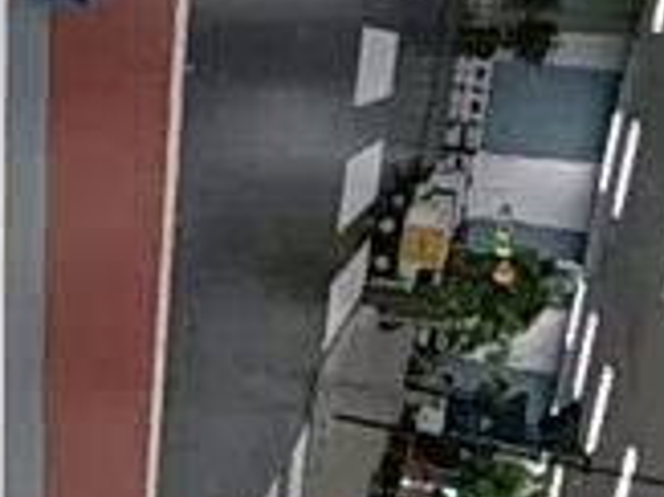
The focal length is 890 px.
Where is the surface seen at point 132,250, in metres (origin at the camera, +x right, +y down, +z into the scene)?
(-0.643, 0.005, 2.783)

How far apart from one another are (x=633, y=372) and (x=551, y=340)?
4165 millimetres

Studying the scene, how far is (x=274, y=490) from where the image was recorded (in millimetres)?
5771

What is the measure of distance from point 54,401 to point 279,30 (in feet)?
7.94

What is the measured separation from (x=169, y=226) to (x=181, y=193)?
0.15 m

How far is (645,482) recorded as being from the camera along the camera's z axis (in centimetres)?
805.1

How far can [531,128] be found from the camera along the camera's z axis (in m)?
15.12

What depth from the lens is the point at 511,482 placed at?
1352.8 centimetres

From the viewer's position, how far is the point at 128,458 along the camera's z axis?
9.925ft

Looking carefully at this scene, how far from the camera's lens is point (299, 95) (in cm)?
483.3

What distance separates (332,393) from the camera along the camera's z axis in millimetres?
7246

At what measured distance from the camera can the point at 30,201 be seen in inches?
81.87

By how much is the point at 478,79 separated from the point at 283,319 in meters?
10.43

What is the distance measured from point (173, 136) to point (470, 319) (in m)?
6.44

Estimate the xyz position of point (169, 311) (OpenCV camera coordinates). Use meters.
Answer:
(-0.611, 0.234, 3.237)

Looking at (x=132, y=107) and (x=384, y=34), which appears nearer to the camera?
(x=132, y=107)

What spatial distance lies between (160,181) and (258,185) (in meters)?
1.32

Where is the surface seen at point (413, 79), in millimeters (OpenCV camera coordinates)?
(780, -1752, 9775)

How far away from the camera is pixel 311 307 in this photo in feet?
20.29
